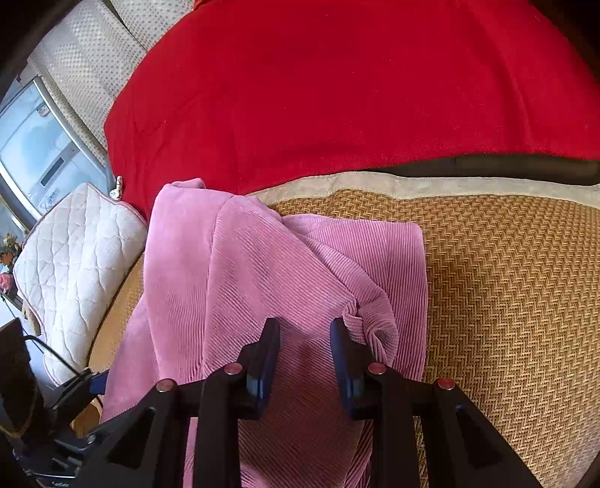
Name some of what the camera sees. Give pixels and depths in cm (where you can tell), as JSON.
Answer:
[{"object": "red blanket", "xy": [356, 94], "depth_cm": 21.8}, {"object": "white quilted cushion", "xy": [75, 255]}, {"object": "mat", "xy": [506, 282]}]

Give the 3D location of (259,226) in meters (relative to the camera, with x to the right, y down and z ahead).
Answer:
(-0.031, -0.026, 0.157)

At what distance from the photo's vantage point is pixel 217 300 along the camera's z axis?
0.131 meters

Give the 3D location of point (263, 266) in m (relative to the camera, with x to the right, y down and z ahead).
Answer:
(-0.025, 0.002, 0.141)

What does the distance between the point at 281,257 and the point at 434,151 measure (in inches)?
8.12

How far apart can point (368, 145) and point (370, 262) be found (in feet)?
0.571

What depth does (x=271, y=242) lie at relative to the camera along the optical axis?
149mm

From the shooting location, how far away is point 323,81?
229 millimetres

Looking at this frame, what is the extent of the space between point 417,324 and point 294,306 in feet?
0.233

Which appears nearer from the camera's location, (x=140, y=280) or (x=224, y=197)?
(x=224, y=197)

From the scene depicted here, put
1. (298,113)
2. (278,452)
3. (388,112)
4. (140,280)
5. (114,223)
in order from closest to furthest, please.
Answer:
1. (278,452)
2. (388,112)
3. (298,113)
4. (140,280)
5. (114,223)

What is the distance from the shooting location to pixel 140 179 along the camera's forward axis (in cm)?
47.6

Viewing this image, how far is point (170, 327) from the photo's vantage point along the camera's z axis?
134mm

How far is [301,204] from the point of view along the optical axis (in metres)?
0.263

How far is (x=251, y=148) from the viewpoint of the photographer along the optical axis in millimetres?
314

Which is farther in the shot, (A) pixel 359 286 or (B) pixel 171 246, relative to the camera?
(B) pixel 171 246

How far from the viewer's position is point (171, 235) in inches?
6.87

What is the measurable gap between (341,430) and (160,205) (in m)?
0.236
